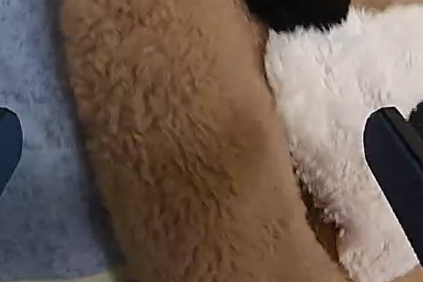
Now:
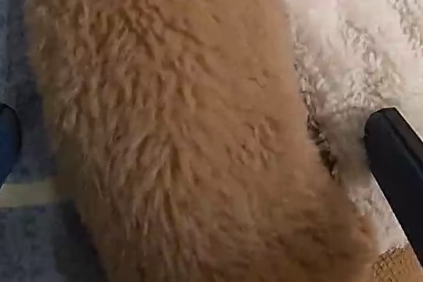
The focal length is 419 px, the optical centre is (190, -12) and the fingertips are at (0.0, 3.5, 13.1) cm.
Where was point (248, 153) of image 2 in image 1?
[265, 245]
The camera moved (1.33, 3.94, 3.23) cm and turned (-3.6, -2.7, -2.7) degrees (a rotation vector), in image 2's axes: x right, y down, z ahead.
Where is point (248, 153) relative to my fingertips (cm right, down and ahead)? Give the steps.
Match in image 1: (265, 245)
Lens distortion: too large to triangulate
Depth by eye: about 8.4 cm
Right of the camera: about 1.2 cm
Down from the camera: about 3.5 cm
Offset = (right, down, depth) - fingertips = (1.2, 3.5, 8.4) - (0.0, 3.5, 13.1) = (1.2, 0.0, -4.7) cm
Would closing now pinch that exact spot? maybe
